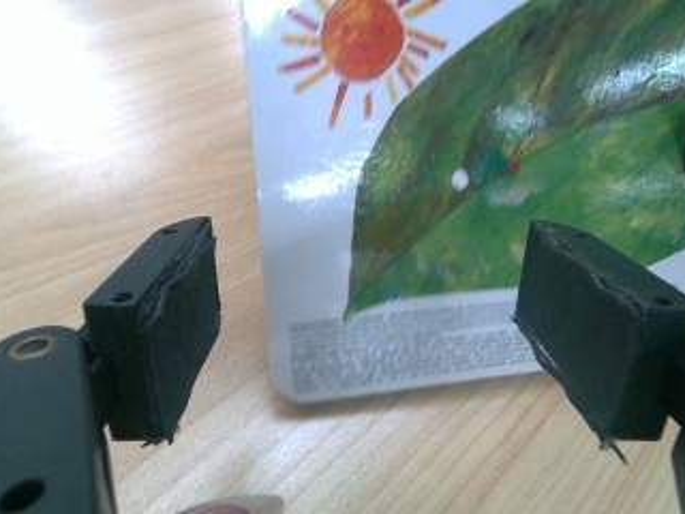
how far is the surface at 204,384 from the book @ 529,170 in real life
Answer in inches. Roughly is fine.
5
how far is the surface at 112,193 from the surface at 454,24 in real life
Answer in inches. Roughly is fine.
6
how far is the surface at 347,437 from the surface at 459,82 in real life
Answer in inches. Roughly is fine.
4
